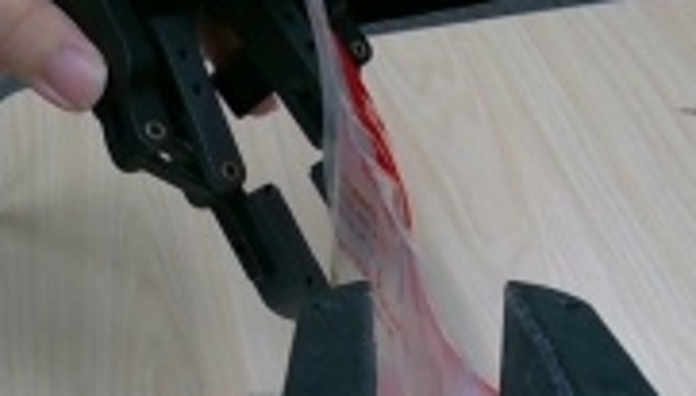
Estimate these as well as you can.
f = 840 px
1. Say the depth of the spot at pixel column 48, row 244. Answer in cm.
~40.4 cm
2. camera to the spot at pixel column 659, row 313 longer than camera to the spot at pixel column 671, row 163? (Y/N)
N
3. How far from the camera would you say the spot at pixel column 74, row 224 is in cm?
~41.2 cm
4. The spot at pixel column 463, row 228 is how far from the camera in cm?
~41.1 cm
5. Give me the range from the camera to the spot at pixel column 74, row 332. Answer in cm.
~36.7 cm
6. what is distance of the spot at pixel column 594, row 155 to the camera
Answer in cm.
~44.7 cm
